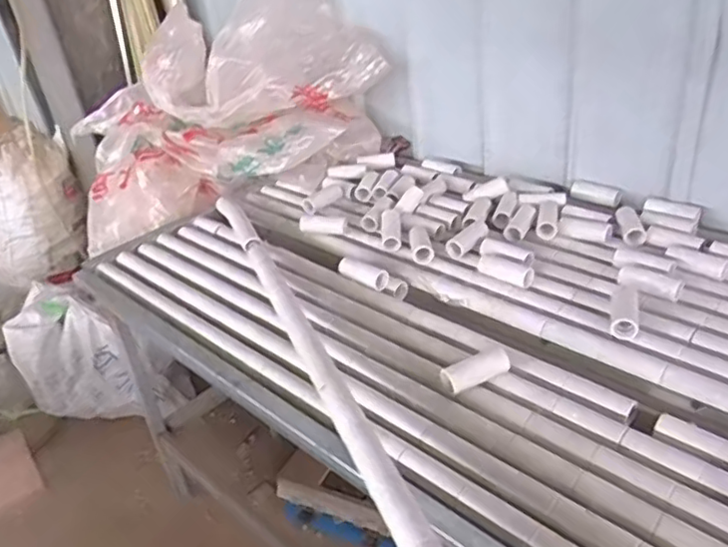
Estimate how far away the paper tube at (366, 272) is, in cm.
125.5
